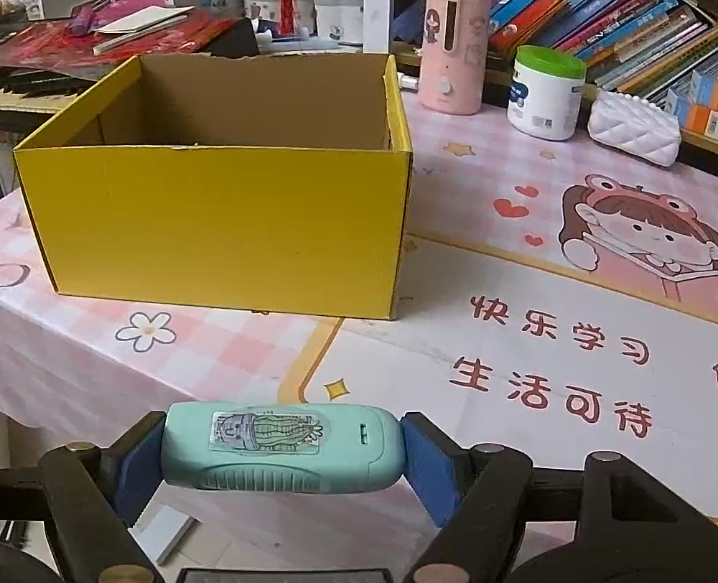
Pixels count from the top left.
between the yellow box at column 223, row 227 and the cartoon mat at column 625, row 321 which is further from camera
The cartoon mat
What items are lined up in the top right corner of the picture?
Books on a shelf
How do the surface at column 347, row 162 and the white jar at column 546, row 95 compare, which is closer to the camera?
The surface at column 347, row 162
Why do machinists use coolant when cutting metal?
It carries away heat and reduces friction, which helps the cutting tool last longer.
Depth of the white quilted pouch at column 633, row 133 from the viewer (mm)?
582mm
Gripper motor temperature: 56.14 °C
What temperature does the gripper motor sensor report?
56.14 °C
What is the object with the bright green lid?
A white tub
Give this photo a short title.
Gripper at a Cluttered Study Table
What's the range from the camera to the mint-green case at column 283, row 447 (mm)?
121mm
